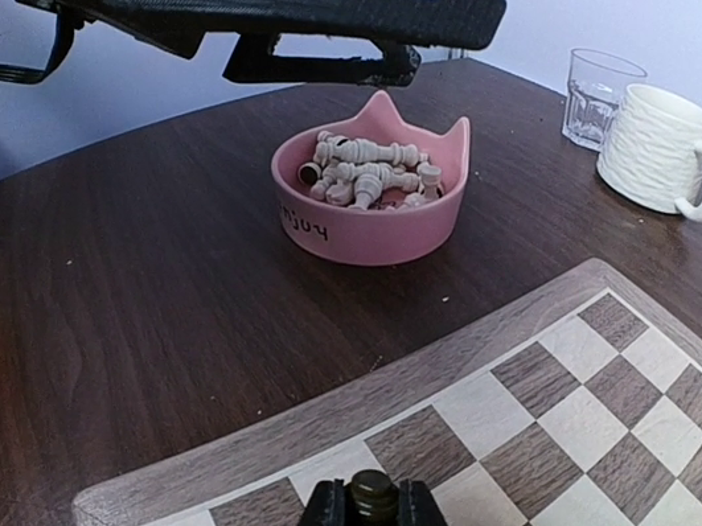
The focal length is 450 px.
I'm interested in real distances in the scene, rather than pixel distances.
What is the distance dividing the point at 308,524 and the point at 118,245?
0.861 feet

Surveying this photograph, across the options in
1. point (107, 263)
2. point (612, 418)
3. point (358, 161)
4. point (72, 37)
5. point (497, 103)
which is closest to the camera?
point (72, 37)

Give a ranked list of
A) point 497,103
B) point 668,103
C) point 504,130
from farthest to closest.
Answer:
point 497,103 > point 504,130 > point 668,103

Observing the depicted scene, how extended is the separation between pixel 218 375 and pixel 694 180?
380mm

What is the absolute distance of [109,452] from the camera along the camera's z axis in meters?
0.168

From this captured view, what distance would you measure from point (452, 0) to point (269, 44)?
0.105 metres

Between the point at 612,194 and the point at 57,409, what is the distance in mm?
424

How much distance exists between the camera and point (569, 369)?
6.97 inches

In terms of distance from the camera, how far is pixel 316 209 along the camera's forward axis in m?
0.244

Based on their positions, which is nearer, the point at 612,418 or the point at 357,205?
the point at 612,418

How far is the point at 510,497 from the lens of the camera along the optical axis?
135mm

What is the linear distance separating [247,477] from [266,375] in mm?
66

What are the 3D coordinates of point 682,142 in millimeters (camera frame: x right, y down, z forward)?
(259, -95, 275)

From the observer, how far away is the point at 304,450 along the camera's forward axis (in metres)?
0.152

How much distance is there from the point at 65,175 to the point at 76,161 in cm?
2.7

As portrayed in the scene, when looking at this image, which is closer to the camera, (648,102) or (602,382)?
(602,382)

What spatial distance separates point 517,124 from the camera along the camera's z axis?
439 mm

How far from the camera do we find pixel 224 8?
71 millimetres

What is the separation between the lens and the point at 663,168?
0.294 m

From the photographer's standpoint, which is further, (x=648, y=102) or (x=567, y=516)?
(x=648, y=102)

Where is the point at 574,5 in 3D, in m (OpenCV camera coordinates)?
(0.303, -0.352, 0.491)

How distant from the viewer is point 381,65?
6.66 inches

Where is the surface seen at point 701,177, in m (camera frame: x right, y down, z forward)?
(0.297, -0.073, 0.296)
